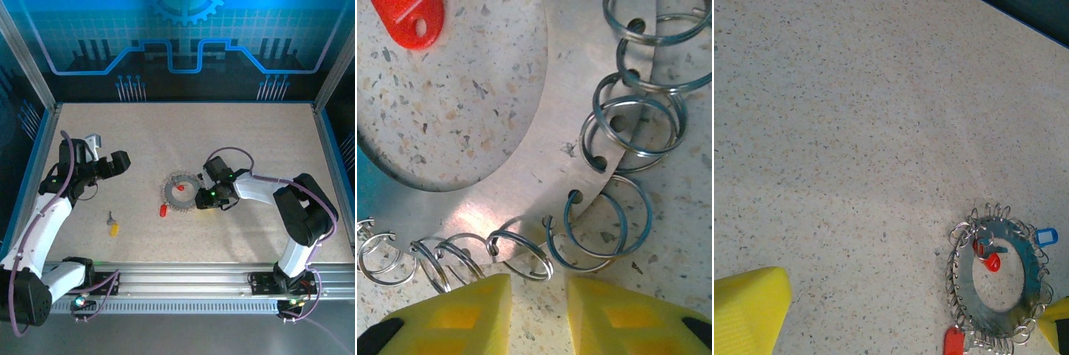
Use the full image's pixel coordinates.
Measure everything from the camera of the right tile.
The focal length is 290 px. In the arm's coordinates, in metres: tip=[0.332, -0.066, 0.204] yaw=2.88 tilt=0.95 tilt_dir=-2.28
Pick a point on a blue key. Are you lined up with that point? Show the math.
Blue key: pixel (1046, 236)
Going straight down, the gripper lands at: (816, 281)
Offset right in the image ≈ 0.300 m
Offset up in the image ≈ 0.060 m
Image right, in the arm's axes = (cos(yaw), sin(yaw)) = (cos(2.88), sin(2.88)) = (-0.966, 0.259)
Image up, in the arm's axes = (-sin(yaw), cos(yaw)) = (-0.259, -0.966)
Move = offset right · image right + offset up · image up = 0.300 · (-0.966, 0.259) + 0.060 · (-0.259, -0.966) = (-0.305, 0.020) m
New position = tip + move = (0.332, -0.066) + (-0.305, 0.020) = (0.027, -0.046) m
Distance to move = √((-0.305)² + 0.020²) = 0.306 m
Lined up (within 0.02 m)? 0.306 ≥ 0.02, so no
